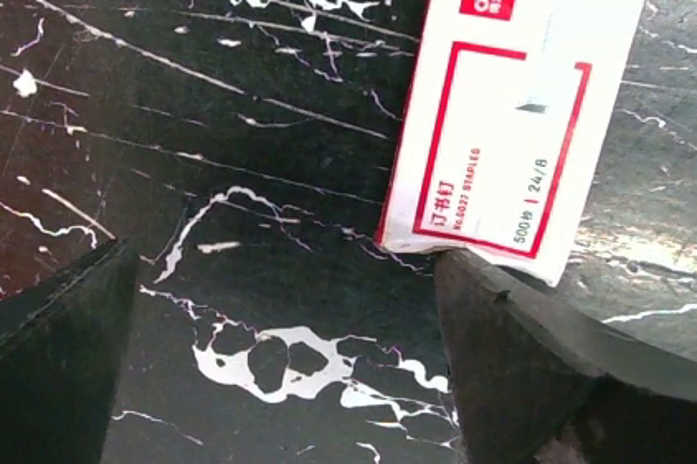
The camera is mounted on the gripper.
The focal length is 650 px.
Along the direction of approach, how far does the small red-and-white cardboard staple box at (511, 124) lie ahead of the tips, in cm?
0.9
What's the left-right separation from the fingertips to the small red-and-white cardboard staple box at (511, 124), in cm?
right by 4.6
